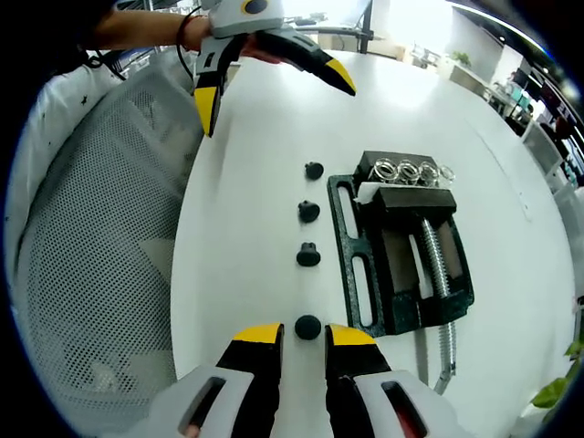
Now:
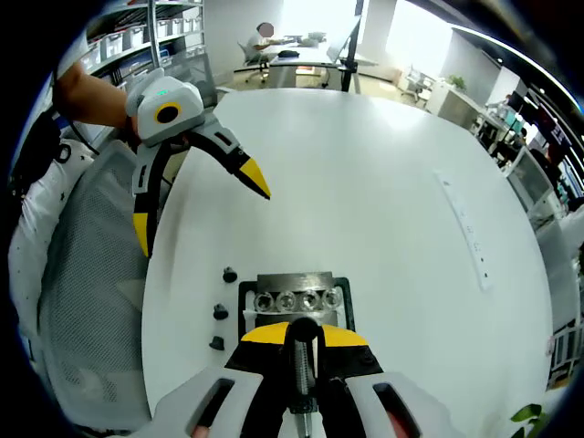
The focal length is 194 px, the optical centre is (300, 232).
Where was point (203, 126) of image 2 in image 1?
[280, 30]
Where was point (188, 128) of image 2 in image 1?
[265, 28]
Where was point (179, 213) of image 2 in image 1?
[228, 130]
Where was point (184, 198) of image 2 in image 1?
[232, 118]
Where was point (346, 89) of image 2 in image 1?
[365, 53]
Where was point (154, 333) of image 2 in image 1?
[193, 268]
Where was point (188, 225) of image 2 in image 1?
[243, 137]
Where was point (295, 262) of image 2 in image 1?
hidden
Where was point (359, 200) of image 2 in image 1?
[416, 124]
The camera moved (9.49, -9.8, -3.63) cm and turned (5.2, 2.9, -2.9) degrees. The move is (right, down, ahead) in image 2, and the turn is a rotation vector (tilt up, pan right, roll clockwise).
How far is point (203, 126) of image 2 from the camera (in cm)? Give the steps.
In image 1: (280, 30)
Lens distortion: too large to triangulate
Depth by eye ≈ 18.4 cm
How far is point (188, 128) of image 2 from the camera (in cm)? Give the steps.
In image 1: (265, 28)
Lens distortion: too large to triangulate
Depth by eye ≈ 16.9 cm
